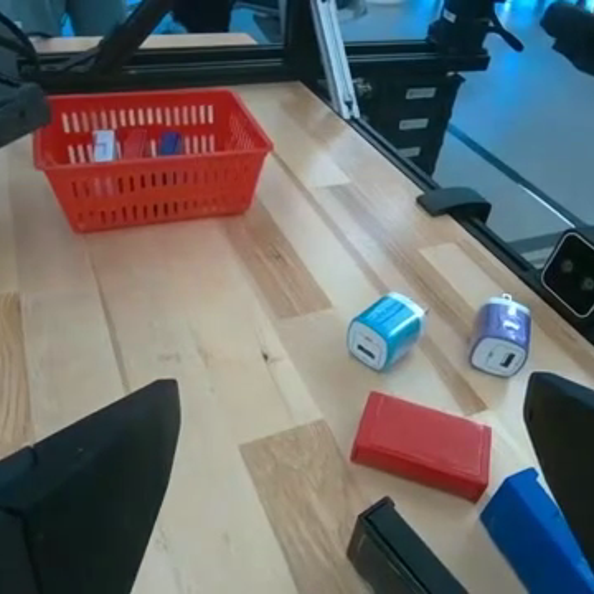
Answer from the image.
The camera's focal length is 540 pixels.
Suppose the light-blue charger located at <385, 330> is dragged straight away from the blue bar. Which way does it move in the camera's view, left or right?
left

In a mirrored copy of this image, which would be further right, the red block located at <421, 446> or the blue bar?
the red block

